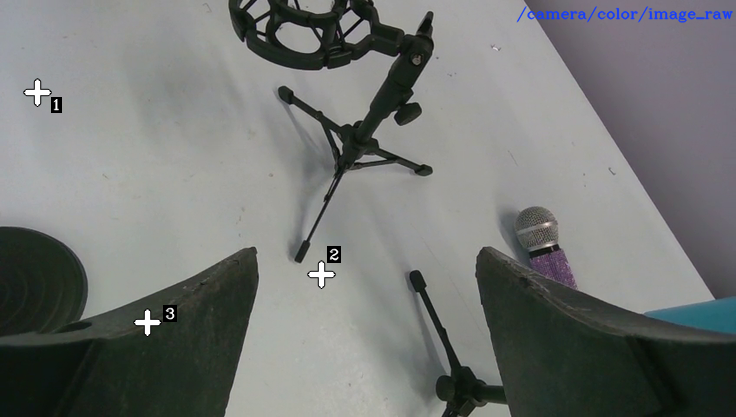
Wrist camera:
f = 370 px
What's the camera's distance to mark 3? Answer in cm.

That's 7.7 centimeters.

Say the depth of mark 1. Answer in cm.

Roughly 33.3 centimeters.

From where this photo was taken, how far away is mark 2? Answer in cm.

The depth is 36.8 centimeters.

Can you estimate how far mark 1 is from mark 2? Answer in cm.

~30.6 centimeters

